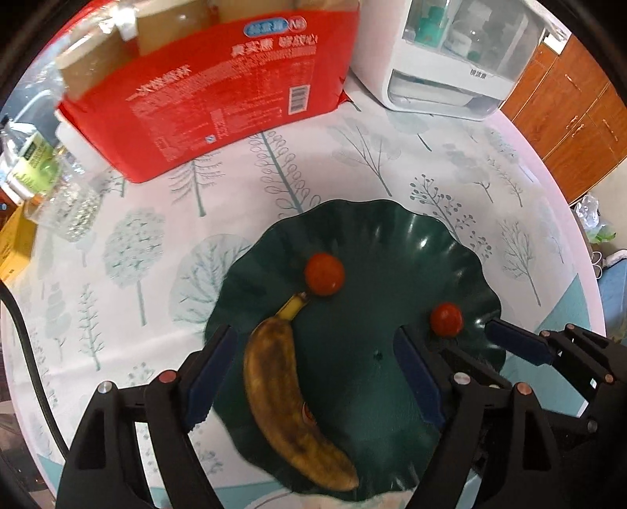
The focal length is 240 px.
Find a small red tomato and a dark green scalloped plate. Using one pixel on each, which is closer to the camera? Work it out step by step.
Small red tomato: pixel (325, 276), depth ≈ 16.5 cm
Dark green scalloped plate: pixel (403, 262), depth ≈ 18.5 cm
Comparison: 16.5 < 18.5
Closer to the camera: small red tomato
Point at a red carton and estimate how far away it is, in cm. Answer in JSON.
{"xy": [229, 82], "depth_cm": 15.2}
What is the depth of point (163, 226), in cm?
19.9
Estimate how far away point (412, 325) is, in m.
0.17
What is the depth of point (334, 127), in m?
0.25
